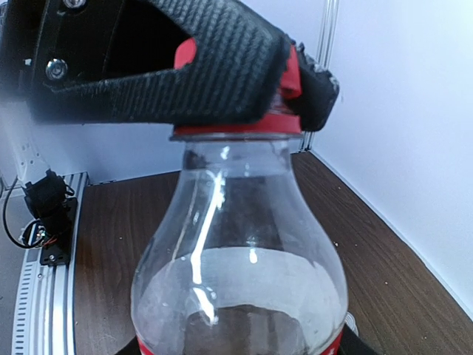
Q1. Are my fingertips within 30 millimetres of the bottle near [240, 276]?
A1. No

